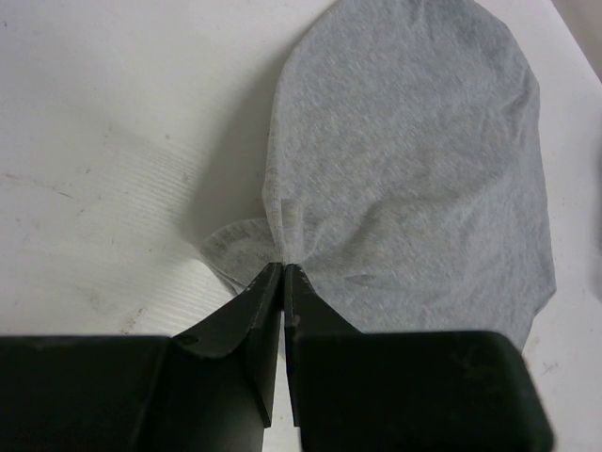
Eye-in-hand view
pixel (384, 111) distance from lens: 11.8 inches
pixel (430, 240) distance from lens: 12.6 inches
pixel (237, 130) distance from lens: 9.3 inches
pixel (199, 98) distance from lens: 8.7 inches
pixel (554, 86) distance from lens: 19.4 inches
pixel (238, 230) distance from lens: 9.0 inches
